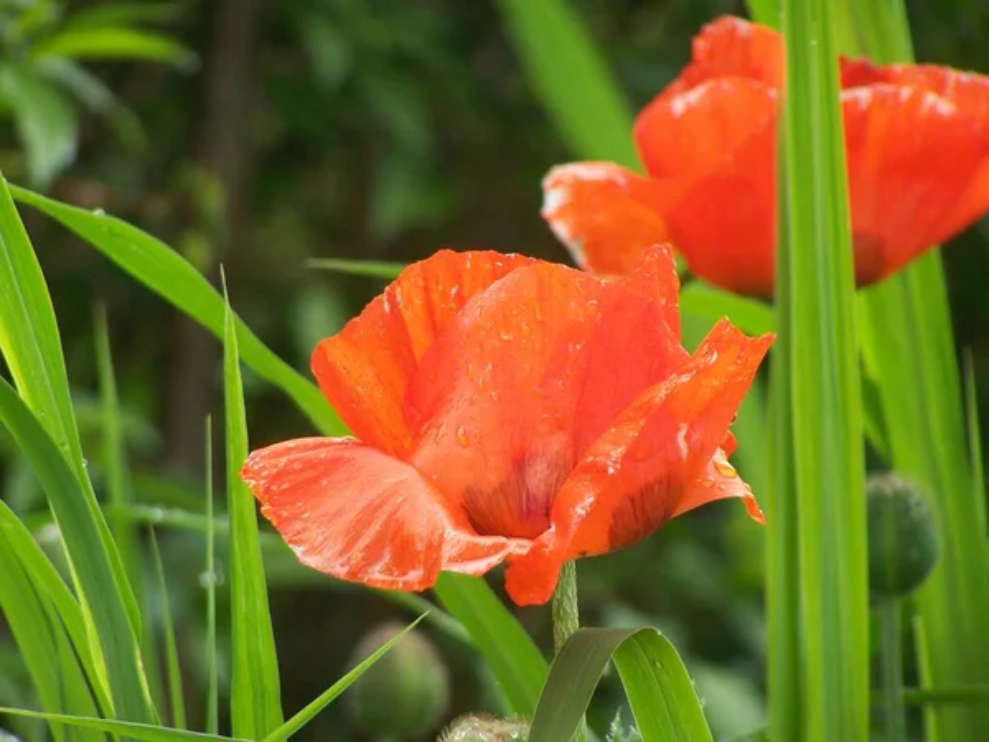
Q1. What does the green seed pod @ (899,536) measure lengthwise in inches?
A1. About 1.1 in.

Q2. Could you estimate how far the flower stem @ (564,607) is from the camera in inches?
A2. About 17.8 in.

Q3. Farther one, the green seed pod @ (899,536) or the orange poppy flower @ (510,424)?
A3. The green seed pod.

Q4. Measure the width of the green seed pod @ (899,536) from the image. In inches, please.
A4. About 0.6 in.

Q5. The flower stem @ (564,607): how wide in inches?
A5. About 0.2 in.

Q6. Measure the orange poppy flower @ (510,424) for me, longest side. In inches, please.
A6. About 3.7 in.

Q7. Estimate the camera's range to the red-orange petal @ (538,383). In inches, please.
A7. About 17.9 in.

